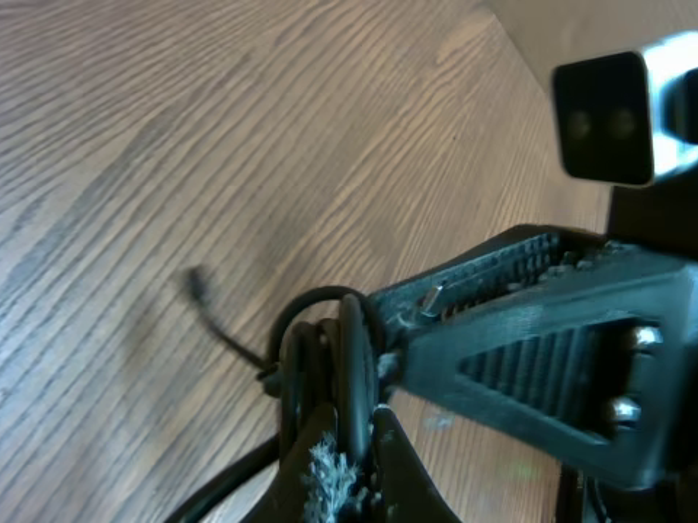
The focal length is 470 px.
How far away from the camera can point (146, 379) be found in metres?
0.24

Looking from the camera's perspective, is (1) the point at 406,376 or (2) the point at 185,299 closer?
(1) the point at 406,376

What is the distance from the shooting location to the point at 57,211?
0.788ft

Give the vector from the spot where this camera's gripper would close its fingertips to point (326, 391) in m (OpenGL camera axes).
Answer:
(-0.007, 0.006, -0.006)

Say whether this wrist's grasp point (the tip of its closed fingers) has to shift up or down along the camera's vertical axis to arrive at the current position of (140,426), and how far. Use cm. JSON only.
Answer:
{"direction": "down", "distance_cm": 4.8}

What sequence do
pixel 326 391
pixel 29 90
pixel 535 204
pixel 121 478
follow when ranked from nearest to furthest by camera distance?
pixel 326 391, pixel 121 478, pixel 29 90, pixel 535 204

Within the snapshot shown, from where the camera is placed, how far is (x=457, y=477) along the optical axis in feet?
1.22

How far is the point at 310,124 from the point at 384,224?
102mm

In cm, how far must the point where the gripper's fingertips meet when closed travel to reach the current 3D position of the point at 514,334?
4.7

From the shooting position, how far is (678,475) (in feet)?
0.43

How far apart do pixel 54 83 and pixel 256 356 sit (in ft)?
0.62

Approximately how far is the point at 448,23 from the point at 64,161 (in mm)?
510

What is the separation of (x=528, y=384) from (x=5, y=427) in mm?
213

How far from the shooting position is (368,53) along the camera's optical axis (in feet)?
1.51

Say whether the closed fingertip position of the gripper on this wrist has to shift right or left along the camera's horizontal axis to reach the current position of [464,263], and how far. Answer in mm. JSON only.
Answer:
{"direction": "right", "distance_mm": 36}

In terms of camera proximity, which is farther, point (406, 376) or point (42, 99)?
point (42, 99)

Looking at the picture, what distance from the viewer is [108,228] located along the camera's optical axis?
0.25m

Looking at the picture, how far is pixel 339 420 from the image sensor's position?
0.08m

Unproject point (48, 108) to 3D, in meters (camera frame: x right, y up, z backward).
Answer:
(-0.158, 0.081, -0.253)

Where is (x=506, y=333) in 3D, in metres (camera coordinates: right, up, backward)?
(0.039, -0.018, -0.116)

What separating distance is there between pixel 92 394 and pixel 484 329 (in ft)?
0.65

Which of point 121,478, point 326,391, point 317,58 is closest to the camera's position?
point 326,391

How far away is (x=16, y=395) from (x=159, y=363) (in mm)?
62

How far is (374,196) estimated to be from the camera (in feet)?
1.33

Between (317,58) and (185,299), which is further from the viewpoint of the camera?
(317,58)

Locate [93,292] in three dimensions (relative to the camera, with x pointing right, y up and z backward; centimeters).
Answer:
(-12.8, -1.6, -24.1)

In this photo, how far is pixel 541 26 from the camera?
70.5cm
